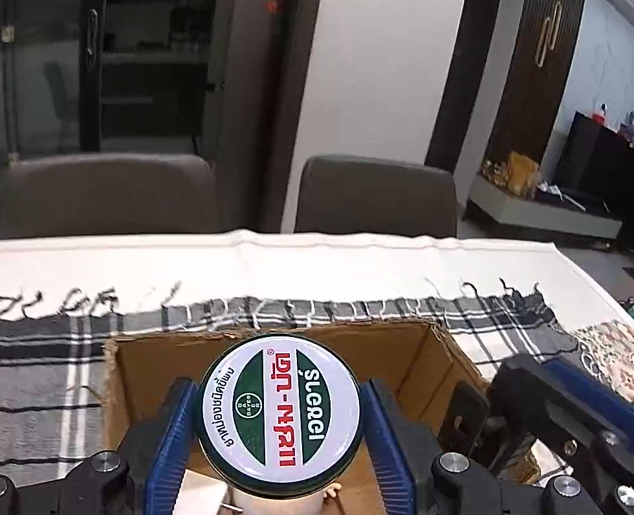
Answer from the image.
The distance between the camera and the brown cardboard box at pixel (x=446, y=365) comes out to 275 millimetres.
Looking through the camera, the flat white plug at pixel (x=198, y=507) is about 232 millimetres away.
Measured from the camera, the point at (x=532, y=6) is 2070 millimetres away.
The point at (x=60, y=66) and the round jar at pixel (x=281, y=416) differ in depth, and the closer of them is the round jar at pixel (x=281, y=416).
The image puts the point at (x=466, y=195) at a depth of 2903 millimetres.
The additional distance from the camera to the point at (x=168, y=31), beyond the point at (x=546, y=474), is 2494 millimetres.
